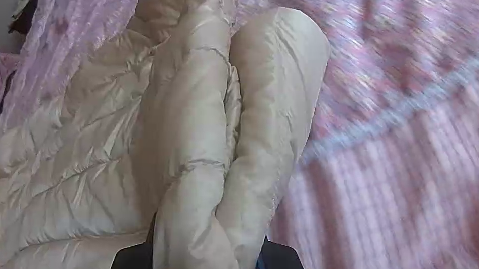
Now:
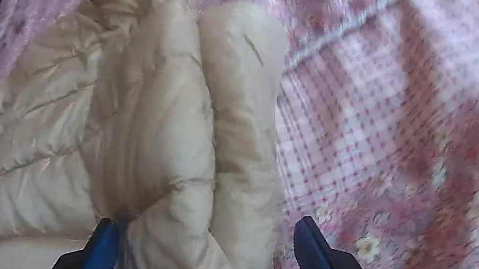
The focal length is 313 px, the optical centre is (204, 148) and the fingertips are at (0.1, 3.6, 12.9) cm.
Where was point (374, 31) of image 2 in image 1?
[462, 103]
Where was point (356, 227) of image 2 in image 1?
out of view
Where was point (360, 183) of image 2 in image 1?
[434, 263]
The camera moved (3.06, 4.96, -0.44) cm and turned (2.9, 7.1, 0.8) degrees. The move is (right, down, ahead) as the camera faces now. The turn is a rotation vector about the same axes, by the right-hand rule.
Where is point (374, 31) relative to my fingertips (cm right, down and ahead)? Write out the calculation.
Same point in image 1: (462, 103)
Lens distortion: too large to triangulate
Depth by eye ≈ 16.3 cm
Right of the camera ≈ 10.5 cm
Down from the camera ≈ -7.2 cm
From the fingertips = (right, down, depth) − fingertips = (10.5, -7.2, 16.3) − (0.1, 3.6, 12.9) = (10.4, -10.8, 3.4) cm
Between the fingers? no
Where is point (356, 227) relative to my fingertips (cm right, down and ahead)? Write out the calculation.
Same point in image 1: out of view, so can't triangulate
Depth by eye ≈ 13.2 cm
Right of the camera ≈ 7.2 cm
Down from the camera ≈ 3.7 cm
From the fingertips = (right, down, depth) − fingertips = (7.2, 3.7, 13.2) − (0.1, 3.6, 12.9) = (7.1, 0.1, 0.3) cm
Between the fingers? no
